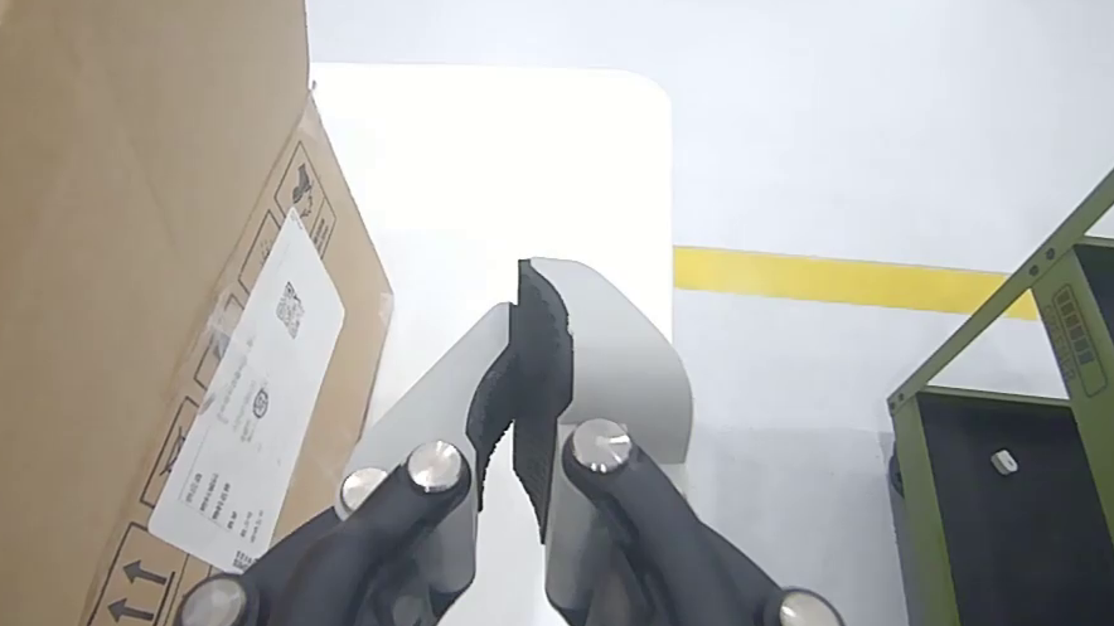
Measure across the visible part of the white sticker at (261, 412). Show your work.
Physical size ≈ 12.7 cm
Opposite edges: (198, 557), (324, 269)
Apparent size = √((324 - 198)² + (557 - 269)²) = 314 px
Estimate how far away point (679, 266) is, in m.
1.14
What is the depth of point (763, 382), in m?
1.00
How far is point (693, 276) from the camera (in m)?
1.13
